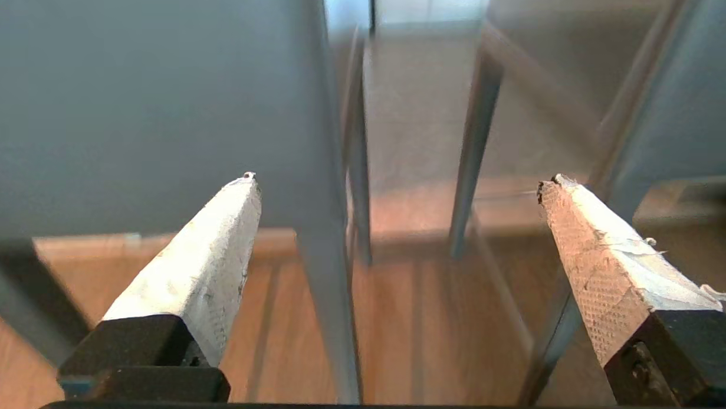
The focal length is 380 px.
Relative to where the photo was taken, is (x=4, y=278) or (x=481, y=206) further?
(x=481, y=206)

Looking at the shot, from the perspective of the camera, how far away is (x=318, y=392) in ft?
2.408

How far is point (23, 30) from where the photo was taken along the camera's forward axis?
0.210 meters

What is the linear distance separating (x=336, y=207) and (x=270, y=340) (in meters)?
0.619

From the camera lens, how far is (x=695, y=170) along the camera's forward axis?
0.348 meters

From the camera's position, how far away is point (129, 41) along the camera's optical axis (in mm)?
213

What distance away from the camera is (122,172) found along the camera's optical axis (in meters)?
0.274

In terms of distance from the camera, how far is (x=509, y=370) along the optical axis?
2.474ft

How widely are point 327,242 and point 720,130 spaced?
1.149 ft

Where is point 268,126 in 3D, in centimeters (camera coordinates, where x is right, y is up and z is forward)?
(-6.1, 5.1, 25.0)

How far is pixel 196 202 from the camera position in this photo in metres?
0.294

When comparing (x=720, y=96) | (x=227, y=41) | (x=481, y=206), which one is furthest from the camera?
(x=481, y=206)

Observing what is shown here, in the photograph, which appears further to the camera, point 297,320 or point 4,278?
point 297,320

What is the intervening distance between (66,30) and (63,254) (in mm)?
1067

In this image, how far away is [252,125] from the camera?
0.249 meters

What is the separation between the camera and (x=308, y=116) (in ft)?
0.805

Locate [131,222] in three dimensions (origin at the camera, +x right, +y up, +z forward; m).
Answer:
(-0.186, -0.014, 0.309)

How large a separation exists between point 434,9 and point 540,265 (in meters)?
1.813

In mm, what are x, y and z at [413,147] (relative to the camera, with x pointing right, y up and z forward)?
(180, 200, 1358)

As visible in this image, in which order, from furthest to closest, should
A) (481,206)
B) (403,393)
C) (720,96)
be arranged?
1. (481,206)
2. (403,393)
3. (720,96)

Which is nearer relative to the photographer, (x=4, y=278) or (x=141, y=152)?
(x=141, y=152)

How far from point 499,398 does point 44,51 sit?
810mm

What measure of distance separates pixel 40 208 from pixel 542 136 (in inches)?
56.05
